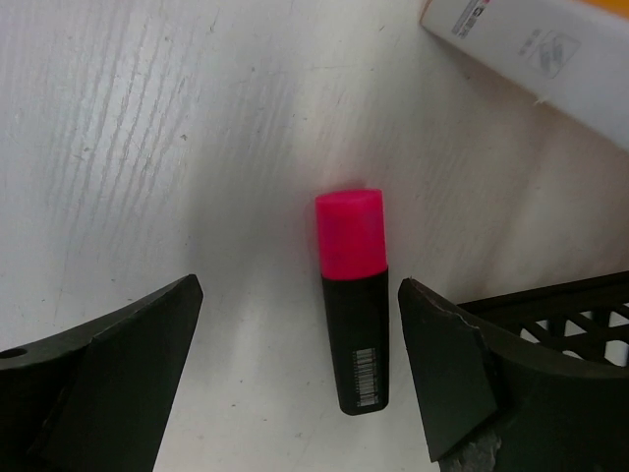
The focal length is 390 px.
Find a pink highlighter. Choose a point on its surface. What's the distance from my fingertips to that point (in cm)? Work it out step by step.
Where the fingertips would meet: pixel (298, 284), depth ≈ 14.9 cm
Pink highlighter: pixel (350, 215), depth ≈ 14.3 cm
Ahead = object depth - fingertip depth = 14.3 - 14.9 = -0.6 cm
Right of the fingertips ≈ 1.9 cm
Down from the fingertips ≈ -2.6 cm
Distance = √(ahead² + right² + down²) = √((-0.6)² + 1.9² + (-2.6)²) = 3.3 cm
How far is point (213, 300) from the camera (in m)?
0.163
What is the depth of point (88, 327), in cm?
9.2
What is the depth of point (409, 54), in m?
0.142
